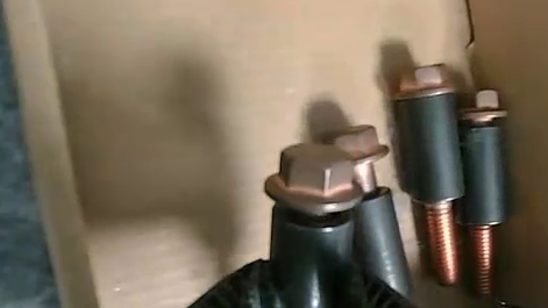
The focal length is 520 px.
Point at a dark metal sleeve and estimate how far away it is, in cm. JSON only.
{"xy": [427, 119], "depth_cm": 17.4}
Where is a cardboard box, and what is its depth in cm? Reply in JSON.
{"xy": [189, 35], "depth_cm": 14.8}
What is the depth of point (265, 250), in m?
0.159
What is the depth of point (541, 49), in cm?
17.4
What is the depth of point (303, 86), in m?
0.167
